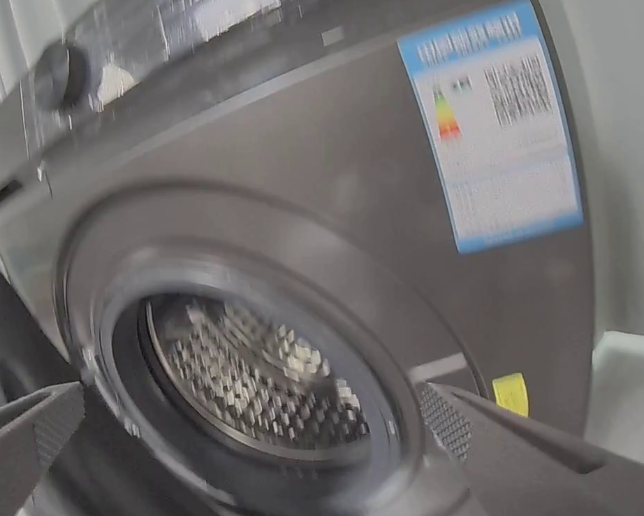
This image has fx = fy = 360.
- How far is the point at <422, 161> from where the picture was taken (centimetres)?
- 17.9 cm
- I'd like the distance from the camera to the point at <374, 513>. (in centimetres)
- 33.0 cm
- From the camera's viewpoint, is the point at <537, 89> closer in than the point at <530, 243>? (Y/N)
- Y
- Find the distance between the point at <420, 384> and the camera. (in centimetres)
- 25.1 cm
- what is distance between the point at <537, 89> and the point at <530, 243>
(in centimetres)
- 7.6 cm
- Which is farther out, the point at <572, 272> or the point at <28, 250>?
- The point at <28, 250>
